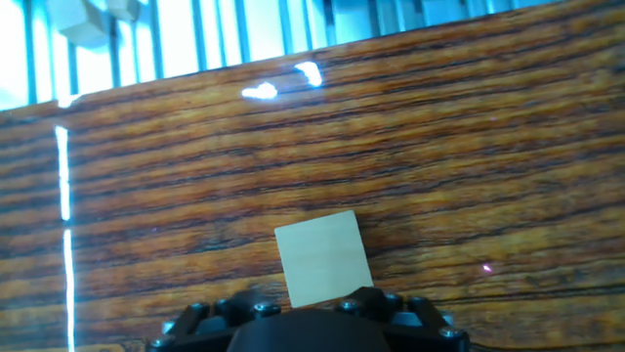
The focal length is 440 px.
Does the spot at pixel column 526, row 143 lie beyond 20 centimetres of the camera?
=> Yes
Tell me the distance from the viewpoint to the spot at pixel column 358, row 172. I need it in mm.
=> 380 millimetres
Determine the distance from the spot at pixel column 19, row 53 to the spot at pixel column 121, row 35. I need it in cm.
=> 9.8 centimetres
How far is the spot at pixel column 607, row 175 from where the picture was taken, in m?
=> 0.367 metres
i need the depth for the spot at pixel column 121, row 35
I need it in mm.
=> 408 millimetres
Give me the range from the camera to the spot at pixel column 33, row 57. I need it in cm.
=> 41.0 centimetres
